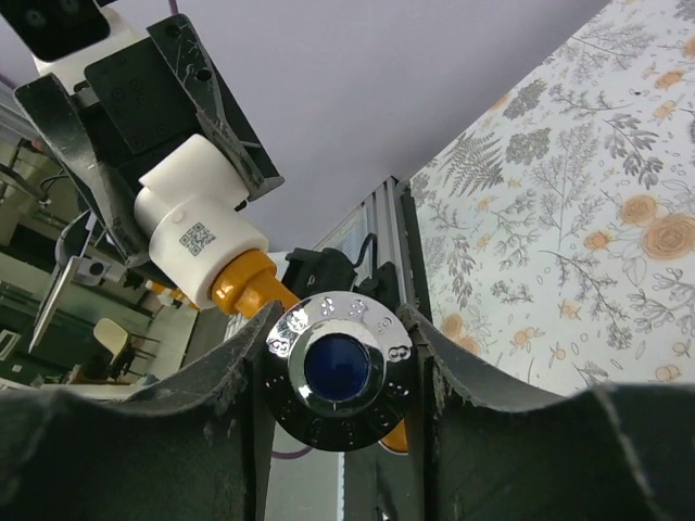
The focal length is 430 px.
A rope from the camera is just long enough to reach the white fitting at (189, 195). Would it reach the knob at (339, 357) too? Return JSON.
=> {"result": "yes"}
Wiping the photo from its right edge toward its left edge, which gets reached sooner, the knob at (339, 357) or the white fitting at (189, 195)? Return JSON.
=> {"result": "the knob"}
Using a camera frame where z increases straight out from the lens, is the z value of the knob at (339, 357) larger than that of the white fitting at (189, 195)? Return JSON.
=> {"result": "no"}
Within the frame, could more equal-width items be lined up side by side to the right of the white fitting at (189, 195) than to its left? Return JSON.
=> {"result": "yes"}
